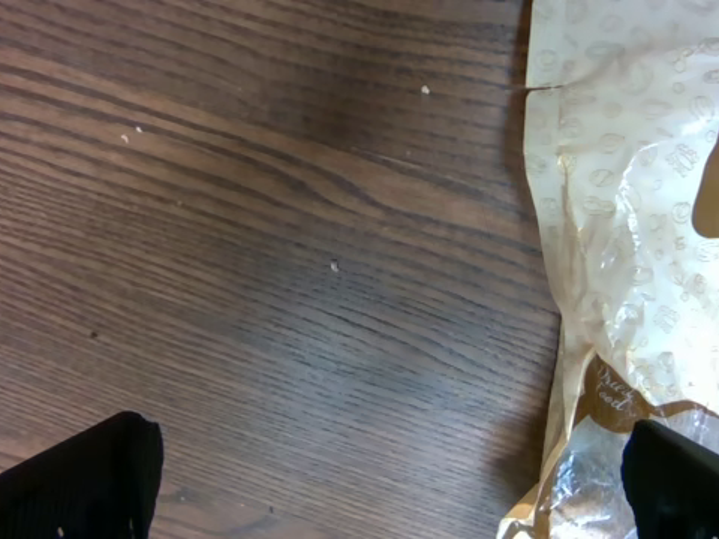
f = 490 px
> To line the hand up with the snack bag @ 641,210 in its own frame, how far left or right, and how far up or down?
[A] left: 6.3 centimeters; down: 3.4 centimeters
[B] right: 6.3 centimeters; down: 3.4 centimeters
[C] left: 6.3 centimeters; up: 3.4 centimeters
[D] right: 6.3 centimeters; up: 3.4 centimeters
[D]
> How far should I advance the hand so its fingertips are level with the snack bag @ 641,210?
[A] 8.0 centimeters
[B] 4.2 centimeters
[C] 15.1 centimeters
[B]
